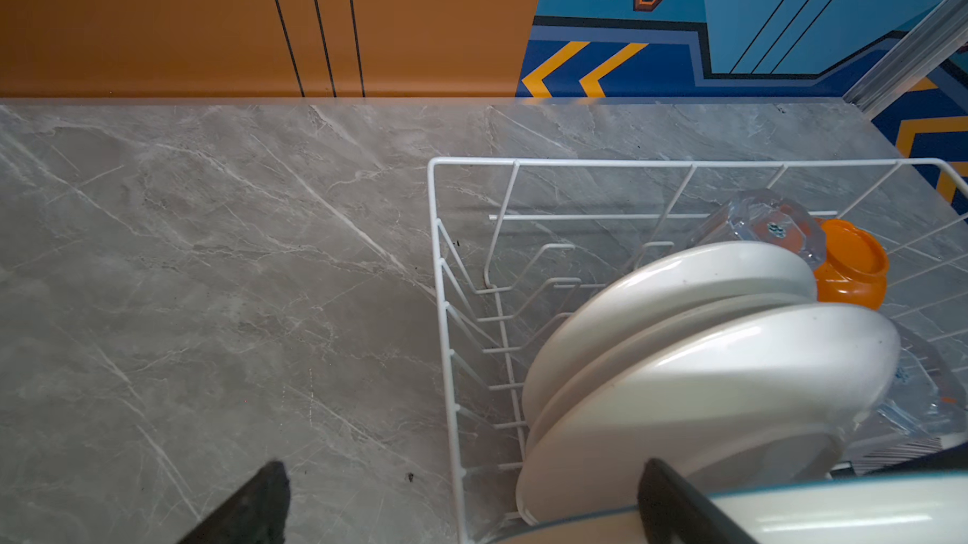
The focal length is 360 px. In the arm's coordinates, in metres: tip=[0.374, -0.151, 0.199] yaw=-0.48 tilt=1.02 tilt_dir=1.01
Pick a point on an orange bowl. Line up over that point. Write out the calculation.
Orange bowl: pixel (851, 266)
Where the gripper would land: (429, 500)
Error right in the picture ≈ 0.322 m
Error up in the picture ≈ 0.144 m
Picture right, in the arm's axes = (cos(yaw), sin(yaw)) = (cos(-0.48), sin(-0.48)) = (0.887, -0.462)
Picture up, in the arm's axes = (-sin(yaw), cos(yaw)) = (0.462, 0.887)
Move = error right × picture right + error up × picture up = 0.322 × (0.887, -0.462) + 0.144 × (0.462, 0.887) = (0.352, -0.021) m
New position = tip + move = (0.374, -0.151) + (0.352, -0.021) = (0.726, -0.172) m
Distance to move = √(0.352² + (-0.021)²) = 0.353 m
Already lined up (within 0.02 m)? 0.353 ≥ 0.02, so no
